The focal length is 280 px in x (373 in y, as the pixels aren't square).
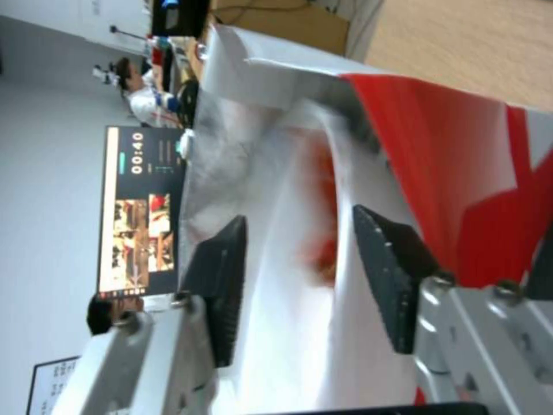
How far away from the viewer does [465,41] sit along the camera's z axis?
1.115 ft

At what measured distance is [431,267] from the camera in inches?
3.80

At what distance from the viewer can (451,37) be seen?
356mm
